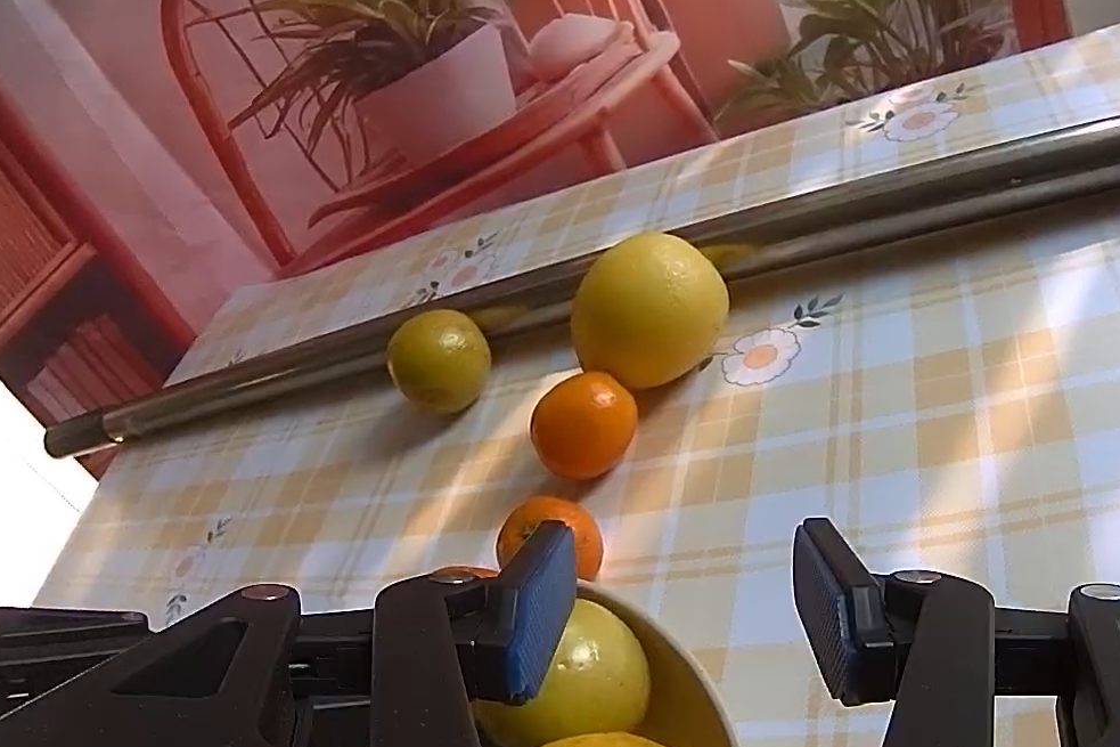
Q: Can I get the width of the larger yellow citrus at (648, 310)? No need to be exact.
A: About 5 centimetres.
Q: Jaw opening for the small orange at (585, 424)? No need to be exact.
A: About 4 centimetres.
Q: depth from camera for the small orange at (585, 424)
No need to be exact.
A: About 29 centimetres.
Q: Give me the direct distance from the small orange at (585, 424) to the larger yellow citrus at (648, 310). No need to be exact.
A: About 5 centimetres.
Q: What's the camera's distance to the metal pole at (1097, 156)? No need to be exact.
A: About 29 centimetres.
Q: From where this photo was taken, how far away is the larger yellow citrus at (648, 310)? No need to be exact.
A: About 30 centimetres.
